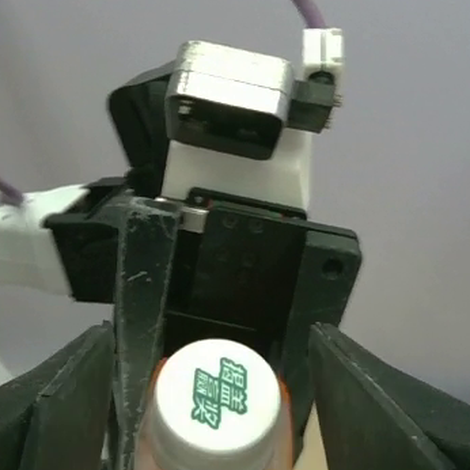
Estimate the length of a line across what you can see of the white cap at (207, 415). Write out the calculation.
True span: about 2.6 cm
Edge pixels: (152, 405), (275, 428)
Span in pixels = sqrt((275 - 152)^2 + (428 - 405)^2) = 125 px
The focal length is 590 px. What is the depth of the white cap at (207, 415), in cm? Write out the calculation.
Depth = focal length * true span / span in pixels = 590 * 2.6 / 125 = 12.3 cm
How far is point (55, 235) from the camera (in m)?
0.355
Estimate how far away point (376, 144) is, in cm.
68.8
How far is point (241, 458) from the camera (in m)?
0.119
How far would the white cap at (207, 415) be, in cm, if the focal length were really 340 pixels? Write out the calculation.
Depth = focal length * true span / span in pixels = 340 * 2.6 / 125 = 7.1 cm
